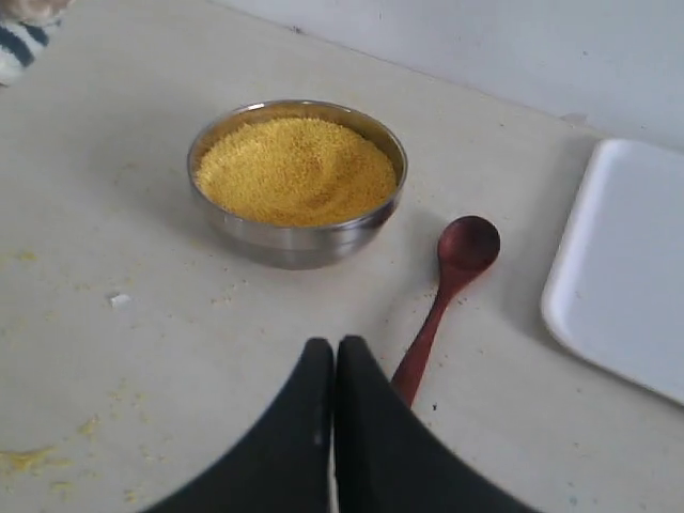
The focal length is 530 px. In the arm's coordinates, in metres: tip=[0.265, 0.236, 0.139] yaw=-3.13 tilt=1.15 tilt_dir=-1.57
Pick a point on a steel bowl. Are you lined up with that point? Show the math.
Steel bowl: at (297, 237)
Where the gripper would land if it went straight down: below the image
Error right in the image ~ -0.017 m
Error up in the image ~ 0.142 m
Image right, in the arm's axes = (cos(yaw), sin(yaw)) = (cos(-3.13), sin(-3.13)) = (-1.000, -0.012)
Image up, in the arm's axes = (-sin(yaw), cos(yaw)) = (0.012, -1.000)
Move = error right * image right + error up * image up = -0.017 * (-1.000, -0.012) + 0.142 * (0.012, -1.000) = (0.019, -0.142) m
Target = tip + move = (0.265, 0.236) + (0.019, -0.142) = (0.284, 0.094) m
Distance to move = sqrt(0.019**2 + (-0.142)**2) = 0.143 m
Lined up (within 0.02 m)? 0.143 >= 0.02, so no
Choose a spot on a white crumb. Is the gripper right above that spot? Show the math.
White crumb: at (118, 300)
Where the gripper would land if it went straight down: below the image
Error right in the image ~ -0.126 m
Error up in the image ~ 0.138 m
Image right, in the arm's axes = (cos(yaw), sin(yaw)) = (cos(-3.13), sin(-3.13)) = (-1.000, -0.012)
Image up, in the arm's axes = (-sin(yaw), cos(yaw)) = (0.012, -1.000)
Move = error right * image right + error up * image up = -0.126 * (-1.000, -0.012) + 0.138 * (0.012, -1.000) = (0.128, -0.136) m
Target = tip + move = (0.265, 0.236) + (0.128, -0.136) = (0.393, 0.100) m
Distance to move = sqrt(0.128**2 + (-0.136)**2) = 0.187 m
Lined up (within 0.02 m)? 0.187 >= 0.02, so no
